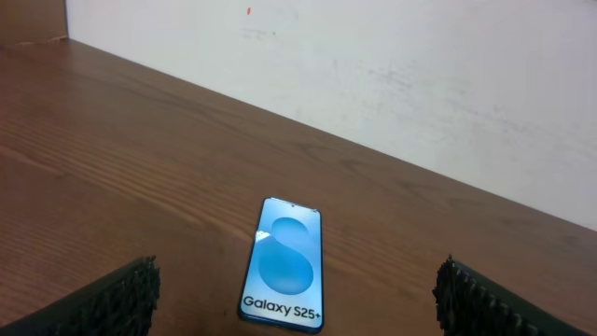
Does the end effector have to travel left to line up with the phone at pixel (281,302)? (yes/no)
yes
Tell me whether the jaws would still fall short of the phone once pushed 8 inches along their axis. (yes/no)
no
In the robot's wrist image, does the tool tip move up or down to aim at the phone?
down
